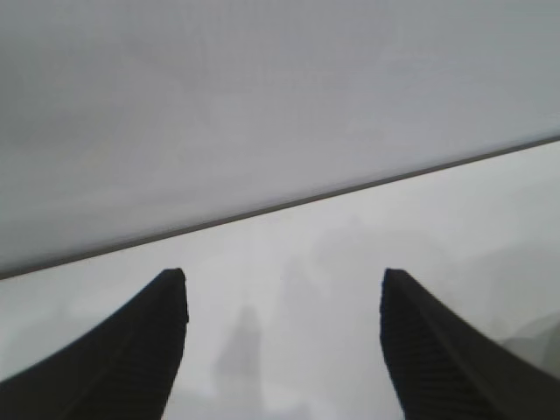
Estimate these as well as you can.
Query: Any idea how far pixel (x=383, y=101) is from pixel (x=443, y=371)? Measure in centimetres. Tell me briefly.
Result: About 22.8 centimetres.
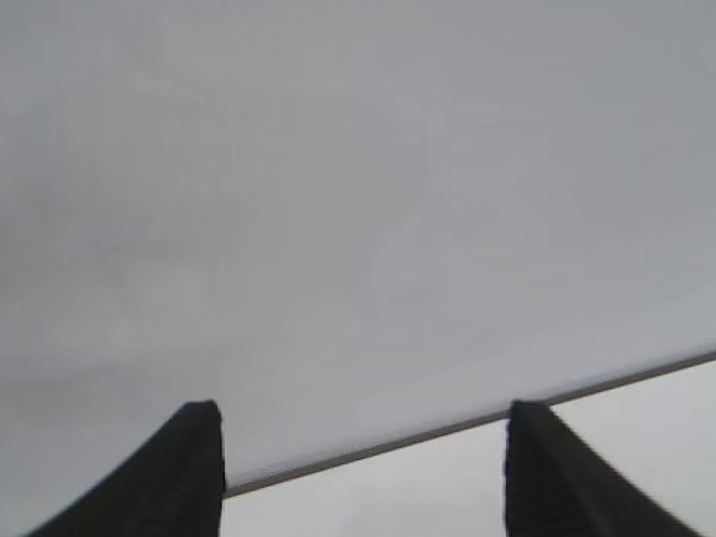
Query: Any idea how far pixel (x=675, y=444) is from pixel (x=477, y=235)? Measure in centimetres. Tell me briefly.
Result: About 22.7 centimetres.
